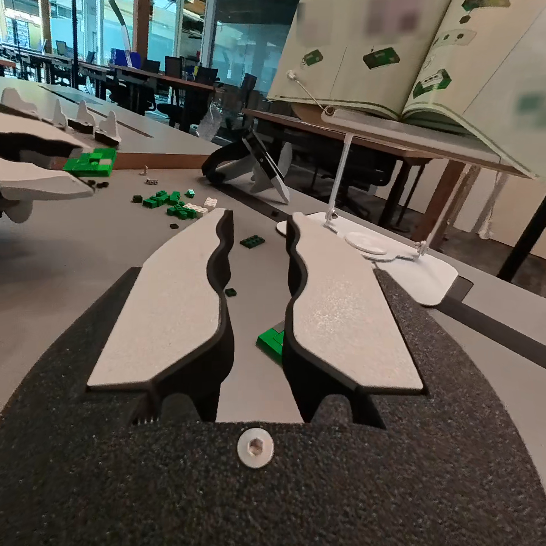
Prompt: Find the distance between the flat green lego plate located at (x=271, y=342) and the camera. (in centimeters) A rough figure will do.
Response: Roughly 23cm.

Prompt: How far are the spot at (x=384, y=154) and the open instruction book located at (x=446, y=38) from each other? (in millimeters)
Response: Roughly 1450mm.

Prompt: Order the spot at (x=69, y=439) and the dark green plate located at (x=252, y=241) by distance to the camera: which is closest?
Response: The spot at (x=69, y=439).

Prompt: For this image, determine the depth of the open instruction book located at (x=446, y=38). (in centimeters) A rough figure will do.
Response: Roughly 29cm.

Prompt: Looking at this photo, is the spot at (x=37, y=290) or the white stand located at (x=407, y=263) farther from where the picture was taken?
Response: The white stand located at (x=407, y=263).

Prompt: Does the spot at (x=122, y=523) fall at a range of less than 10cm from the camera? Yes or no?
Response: Yes.

